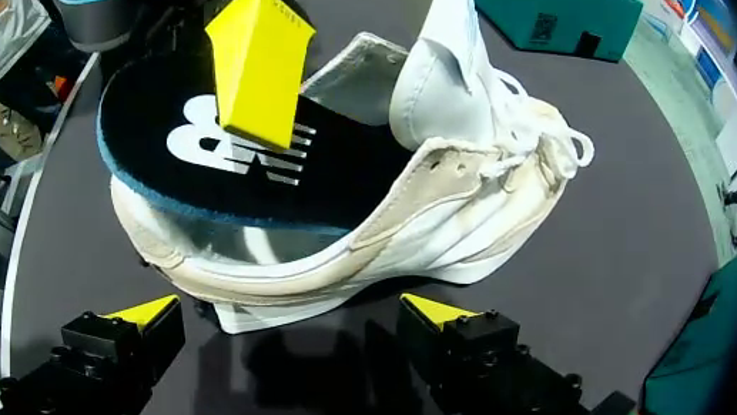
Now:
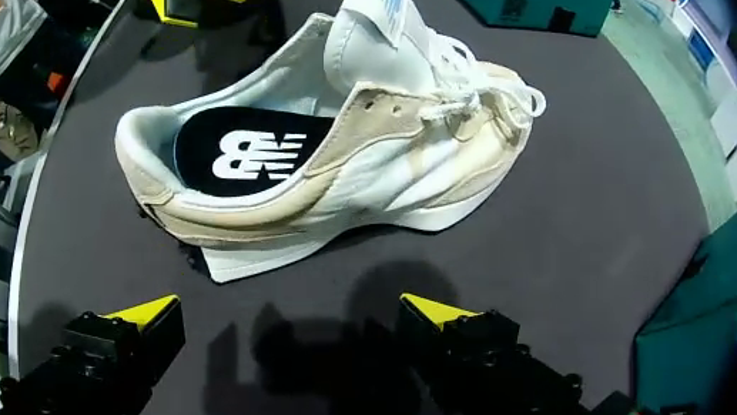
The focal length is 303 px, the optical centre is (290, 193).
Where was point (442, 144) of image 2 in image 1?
[491, 198]
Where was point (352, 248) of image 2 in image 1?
[378, 303]
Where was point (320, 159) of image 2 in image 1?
[370, 229]
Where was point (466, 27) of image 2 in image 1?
[499, 52]
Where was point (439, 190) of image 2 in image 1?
[483, 247]
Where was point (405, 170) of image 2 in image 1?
[454, 230]
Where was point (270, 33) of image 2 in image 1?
hidden
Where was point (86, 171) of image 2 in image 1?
[84, 191]
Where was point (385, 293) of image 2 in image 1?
hidden
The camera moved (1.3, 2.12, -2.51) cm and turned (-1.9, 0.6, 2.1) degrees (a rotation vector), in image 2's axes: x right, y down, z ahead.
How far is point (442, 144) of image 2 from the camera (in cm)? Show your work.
Same point in image 1: (491, 198)
Lens distortion: too large to triangulate
Estimated depth ~ 14.7 cm
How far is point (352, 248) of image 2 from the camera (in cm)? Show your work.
Same point in image 1: (378, 303)
Lens distortion: too large to triangulate
Estimated depth ~ 19.8 cm
